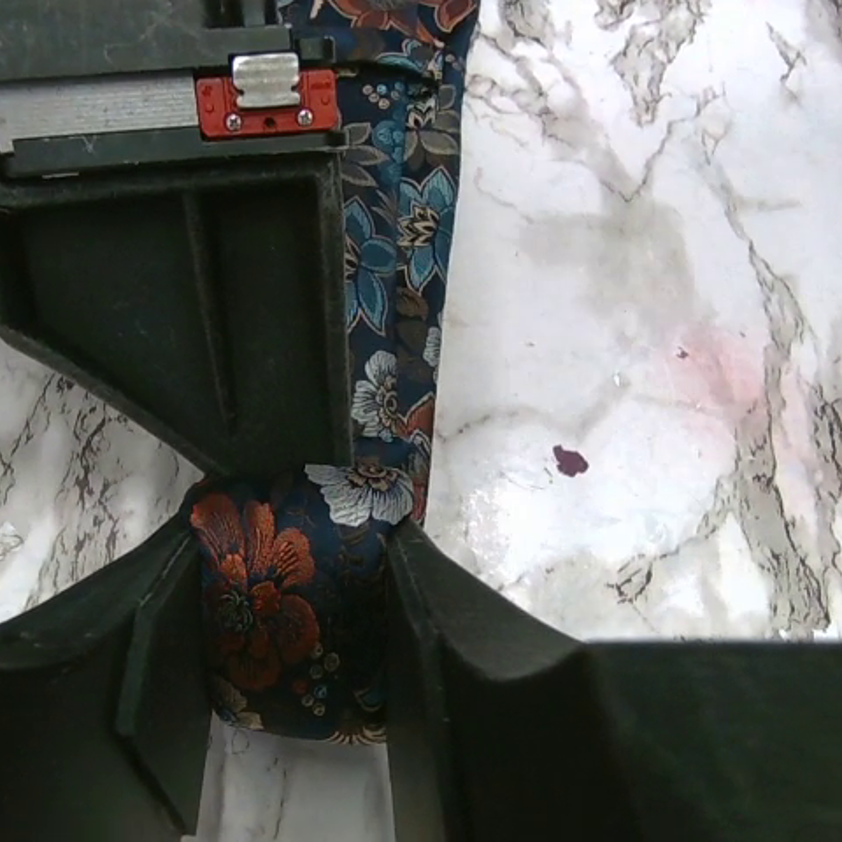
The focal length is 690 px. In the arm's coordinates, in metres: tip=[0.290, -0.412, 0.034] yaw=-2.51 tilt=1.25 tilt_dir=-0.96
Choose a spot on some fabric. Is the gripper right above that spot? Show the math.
Fabric: pixel (293, 542)
Going straight down, the gripper lands at: (298, 515)
Gap right in the picture ≈ -0.001 m
Gap up in the picture ≈ -0.012 m
Picture right, in the arm's axes = (cos(yaw), sin(yaw)) = (cos(-2.51), sin(-2.51)) = (-0.807, -0.590)
Picture up, in the arm's axes = (-sin(yaw), cos(yaw)) = (0.590, -0.807)
Move = gap right · picture right + gap up · picture up = -0.001 · (-0.807, -0.590) + (-0.012) · (0.590, -0.807) = (-0.006, 0.010) m
New position = tip + move = (0.290, -0.412) + (-0.006, 0.010) = (0.284, -0.402) m
Length of the move = √((-0.006)² + 0.010²) = 0.012 m
Lined up (within 0.02 m)? 0.012 < 0.02, so yes
